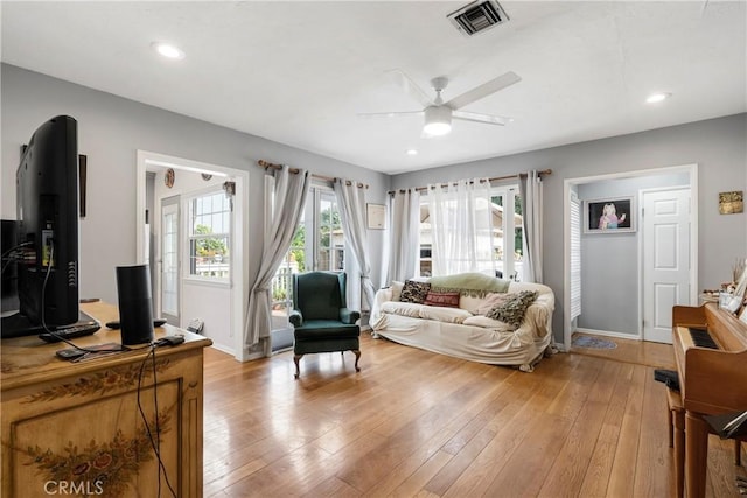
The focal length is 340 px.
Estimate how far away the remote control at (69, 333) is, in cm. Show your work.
Edge pixels: (39, 338), (101, 325)
True size across the line of sight ≈ 23.2 cm
Size in pixels = √((101 − 39)² + (338 − 325)²) = 63 px
Depth = focal length × true size / size in pixels = 340 × 23.2 / 63 = 125.2 cm
